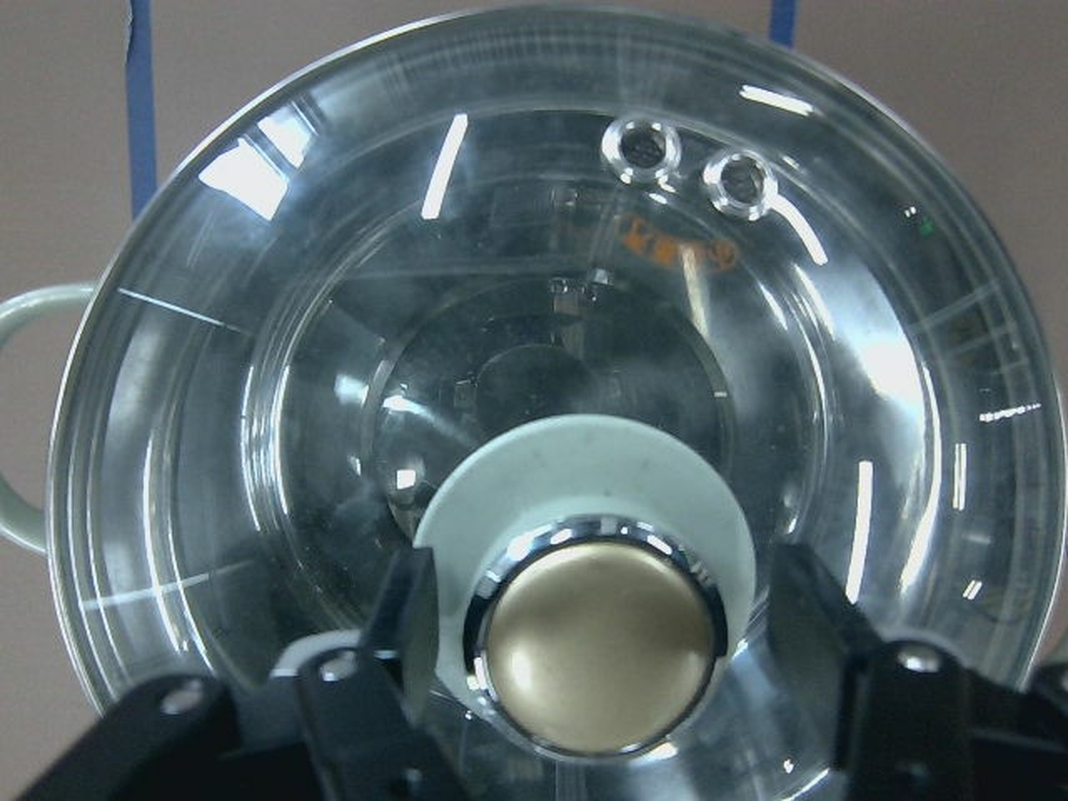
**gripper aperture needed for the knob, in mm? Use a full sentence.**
The knob measures 37 mm across.

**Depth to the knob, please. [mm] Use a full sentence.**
From where the picture was taken, the knob is about 129 mm away.

